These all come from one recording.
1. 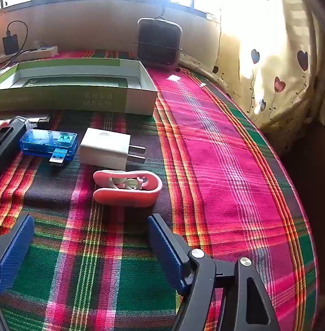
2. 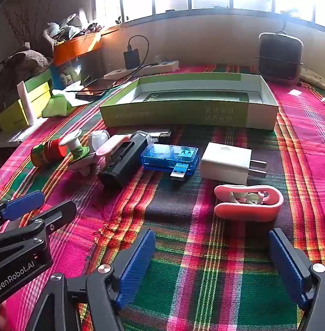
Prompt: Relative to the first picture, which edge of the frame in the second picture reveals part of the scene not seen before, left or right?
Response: left

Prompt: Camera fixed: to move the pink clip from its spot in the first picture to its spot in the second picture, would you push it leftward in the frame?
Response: no

